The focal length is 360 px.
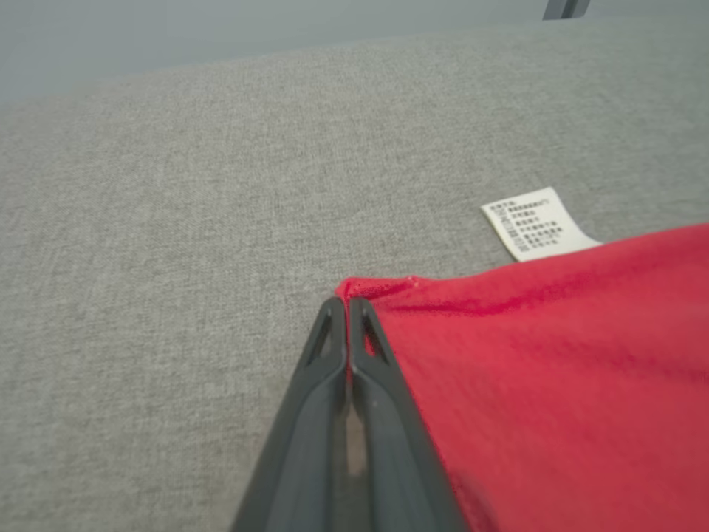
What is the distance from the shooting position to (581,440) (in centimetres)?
8.2

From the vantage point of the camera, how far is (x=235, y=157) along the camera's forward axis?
0.15m

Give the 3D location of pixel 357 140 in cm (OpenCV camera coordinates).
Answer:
(0.1, -5.3, 15.6)

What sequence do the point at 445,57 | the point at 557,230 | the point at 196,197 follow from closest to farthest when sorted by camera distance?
the point at 557,230 < the point at 196,197 < the point at 445,57

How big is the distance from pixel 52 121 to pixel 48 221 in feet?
0.30

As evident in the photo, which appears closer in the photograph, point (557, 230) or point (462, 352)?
point (462, 352)

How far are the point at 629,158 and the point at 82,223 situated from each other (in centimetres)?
21.3

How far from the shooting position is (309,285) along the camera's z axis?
0.11 meters

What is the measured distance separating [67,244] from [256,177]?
7.3cm

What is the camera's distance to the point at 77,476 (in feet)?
0.28

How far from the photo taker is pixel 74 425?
3.64 inches

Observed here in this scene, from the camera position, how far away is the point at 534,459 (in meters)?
0.08

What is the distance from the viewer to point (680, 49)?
0.654 feet

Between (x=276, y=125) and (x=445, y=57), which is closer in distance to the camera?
(x=276, y=125)

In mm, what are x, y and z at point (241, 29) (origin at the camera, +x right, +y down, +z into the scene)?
(-139, -291, 452)

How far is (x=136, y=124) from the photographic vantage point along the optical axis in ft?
0.59

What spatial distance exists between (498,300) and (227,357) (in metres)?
0.08

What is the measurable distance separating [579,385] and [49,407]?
0.468ft

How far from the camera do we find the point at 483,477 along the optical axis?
3.09 inches

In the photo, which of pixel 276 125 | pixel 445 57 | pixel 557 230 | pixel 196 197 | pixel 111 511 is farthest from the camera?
pixel 445 57

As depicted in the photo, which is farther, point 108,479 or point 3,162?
point 3,162

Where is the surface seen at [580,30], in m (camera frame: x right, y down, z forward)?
(0.136, -0.142, 0.218)

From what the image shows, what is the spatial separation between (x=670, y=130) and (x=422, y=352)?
15.0 cm
